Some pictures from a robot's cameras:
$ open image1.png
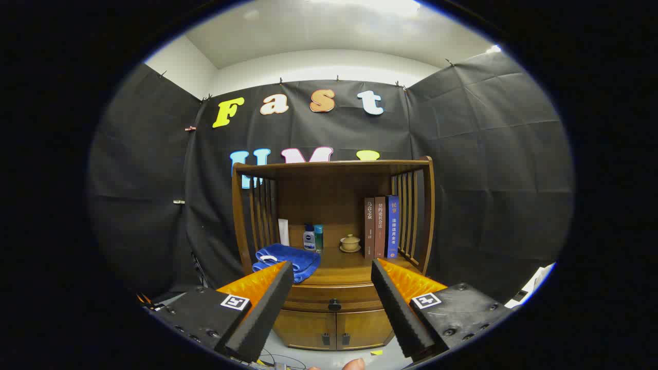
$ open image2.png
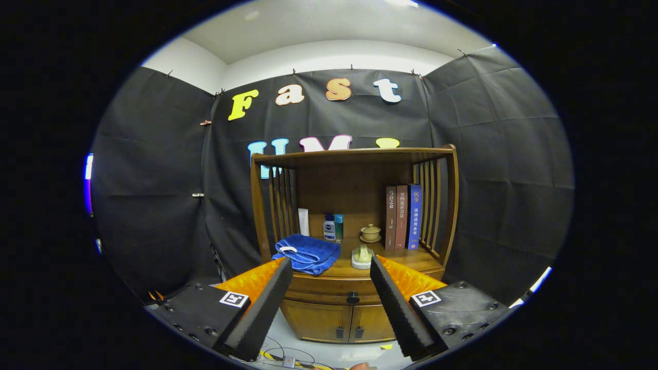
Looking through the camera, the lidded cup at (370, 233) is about 66.6cm away.
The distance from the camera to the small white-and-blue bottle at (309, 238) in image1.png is 72.8cm.
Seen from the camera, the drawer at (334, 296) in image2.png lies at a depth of 43.8cm.
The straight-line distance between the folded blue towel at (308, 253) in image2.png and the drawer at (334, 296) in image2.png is 19.0cm.
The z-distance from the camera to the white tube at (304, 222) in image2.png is 75.0cm.
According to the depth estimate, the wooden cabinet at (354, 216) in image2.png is 77.5cm from the camera.
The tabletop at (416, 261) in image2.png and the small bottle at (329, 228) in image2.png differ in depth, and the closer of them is the tabletop.
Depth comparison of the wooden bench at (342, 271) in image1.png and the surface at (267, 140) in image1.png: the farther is the surface at (267, 140) in image1.png.
